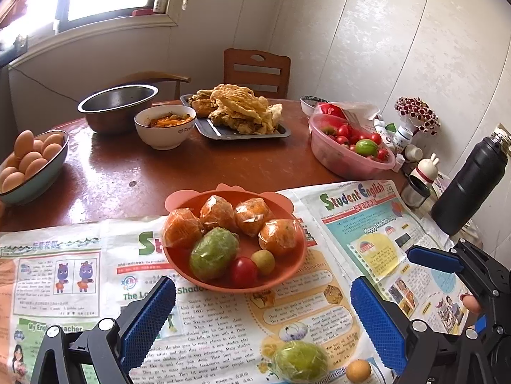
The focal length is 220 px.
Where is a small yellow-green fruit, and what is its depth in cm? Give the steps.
Pixel: (263, 262)
Endpoints: (258, 251), (270, 273)
Apparent size = √((270 − 258)² + (273 − 251)²) = 25 px
Actual size ≈ 2.6 cm
Distance from the camera = focal length × actual size ÷ apparent size = 220 × 2.6 ÷ 25 = 22.9 cm
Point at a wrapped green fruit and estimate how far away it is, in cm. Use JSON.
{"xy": [214, 253], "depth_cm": 18.9}
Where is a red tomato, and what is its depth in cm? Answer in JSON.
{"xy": [243, 271], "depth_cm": 19.8}
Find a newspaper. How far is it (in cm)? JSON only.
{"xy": [213, 334], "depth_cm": 18.0}
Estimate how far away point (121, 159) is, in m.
0.311
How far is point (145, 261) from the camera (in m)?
0.207
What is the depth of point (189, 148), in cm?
37.1
